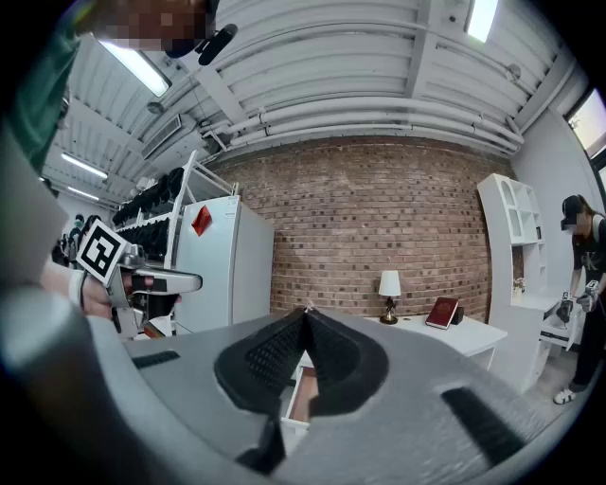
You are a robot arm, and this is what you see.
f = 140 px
The camera is separated from the point at column 309, row 156 by 1.4 m.
In camera coordinates, the point at column 362, row 117 has a depth of 1.1 m.
Seen from the camera, the point at column 231, row 266 lies at a depth of 0.7 m.
The direct distance between the point at column 309, row 156 and the point at column 268, row 193 works out to 0.6 m.
